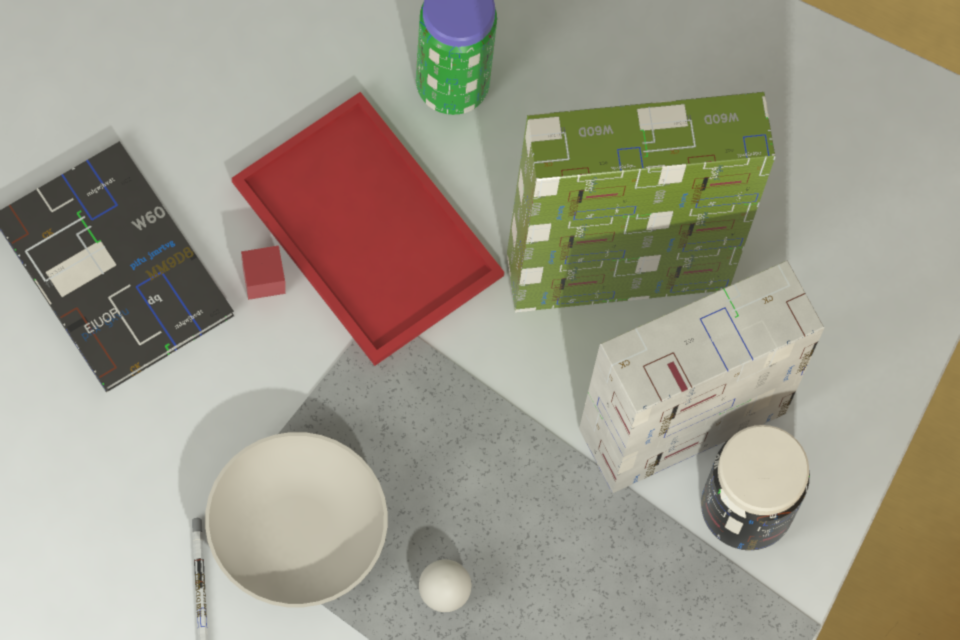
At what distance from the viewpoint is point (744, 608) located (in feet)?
8.39

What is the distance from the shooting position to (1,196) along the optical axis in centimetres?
265.1

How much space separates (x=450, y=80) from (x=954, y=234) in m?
0.46

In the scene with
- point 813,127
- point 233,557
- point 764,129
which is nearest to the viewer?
point 764,129

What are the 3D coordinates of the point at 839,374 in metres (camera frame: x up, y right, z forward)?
(-0.046, 0.304, 2.631)

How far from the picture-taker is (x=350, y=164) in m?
2.67

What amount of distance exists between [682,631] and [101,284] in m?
0.56

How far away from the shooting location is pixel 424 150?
268.3 cm

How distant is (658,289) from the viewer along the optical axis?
2627 mm

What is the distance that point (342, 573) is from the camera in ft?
8.33

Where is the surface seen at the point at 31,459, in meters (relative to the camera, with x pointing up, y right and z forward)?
(-0.115, -0.371, 2.574)

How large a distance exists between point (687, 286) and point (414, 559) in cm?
32.9

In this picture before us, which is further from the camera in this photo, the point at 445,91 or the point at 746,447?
the point at 445,91

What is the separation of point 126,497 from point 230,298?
7.62 inches

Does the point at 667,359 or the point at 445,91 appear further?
the point at 445,91

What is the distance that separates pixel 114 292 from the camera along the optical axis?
2.61 m

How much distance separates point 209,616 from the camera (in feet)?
8.32
